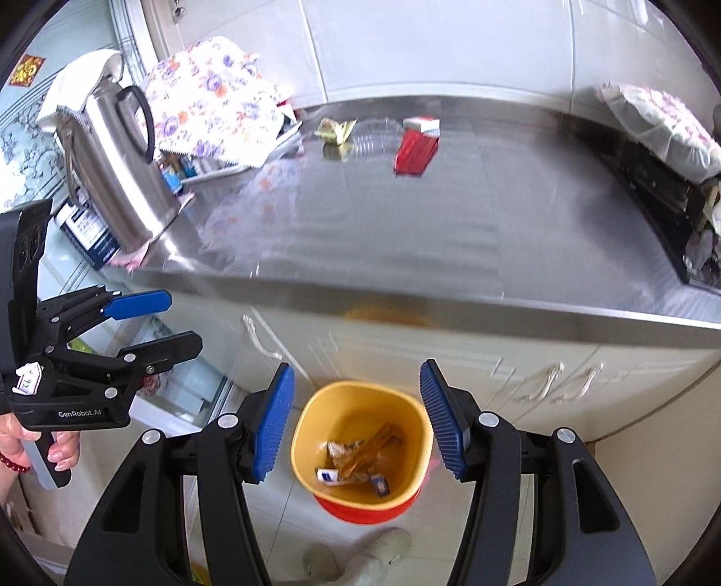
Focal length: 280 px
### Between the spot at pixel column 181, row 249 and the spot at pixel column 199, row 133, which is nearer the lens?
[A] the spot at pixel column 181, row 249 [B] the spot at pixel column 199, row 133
A

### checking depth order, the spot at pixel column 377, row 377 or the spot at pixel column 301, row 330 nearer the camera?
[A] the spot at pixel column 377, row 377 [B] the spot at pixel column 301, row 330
B

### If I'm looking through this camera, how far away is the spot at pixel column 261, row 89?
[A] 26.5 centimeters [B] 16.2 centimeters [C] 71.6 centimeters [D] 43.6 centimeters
D

